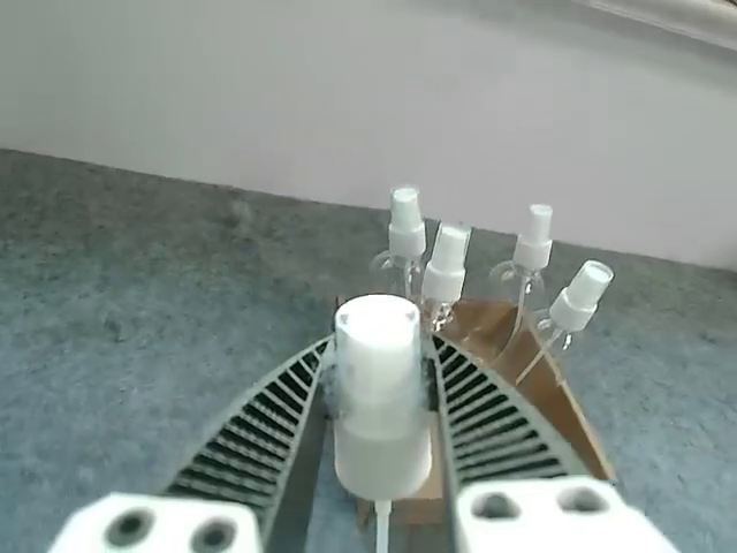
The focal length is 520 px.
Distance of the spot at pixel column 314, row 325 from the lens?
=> The depth is 39.6 centimeters.
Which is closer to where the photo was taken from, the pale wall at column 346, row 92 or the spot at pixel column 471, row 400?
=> The spot at pixel column 471, row 400 is nearer.
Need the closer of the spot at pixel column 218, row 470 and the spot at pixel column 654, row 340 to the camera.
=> That's the spot at pixel column 218, row 470.
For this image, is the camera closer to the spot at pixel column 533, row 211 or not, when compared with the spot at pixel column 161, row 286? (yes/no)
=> Yes.
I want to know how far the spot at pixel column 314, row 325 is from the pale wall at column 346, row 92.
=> About 20.6 centimeters apart.
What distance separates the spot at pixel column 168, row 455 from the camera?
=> I'd estimate 29.6 centimeters.
